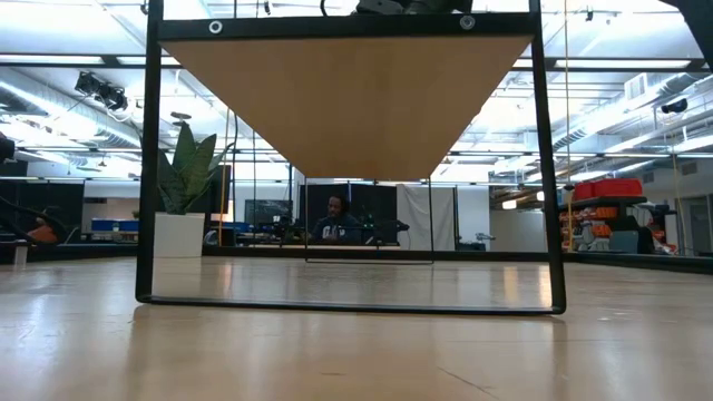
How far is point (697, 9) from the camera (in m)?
0.412
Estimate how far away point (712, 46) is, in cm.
41.0
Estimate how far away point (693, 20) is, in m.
0.423
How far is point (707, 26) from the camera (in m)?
0.407
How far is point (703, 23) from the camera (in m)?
0.412
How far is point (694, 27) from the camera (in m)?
0.425
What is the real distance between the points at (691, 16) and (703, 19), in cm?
1.8
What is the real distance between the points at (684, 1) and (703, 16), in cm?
3.0
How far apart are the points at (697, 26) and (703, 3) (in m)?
0.025
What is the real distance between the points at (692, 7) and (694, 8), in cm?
0.3
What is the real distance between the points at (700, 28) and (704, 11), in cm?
1.9
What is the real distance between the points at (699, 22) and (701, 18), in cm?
0.6
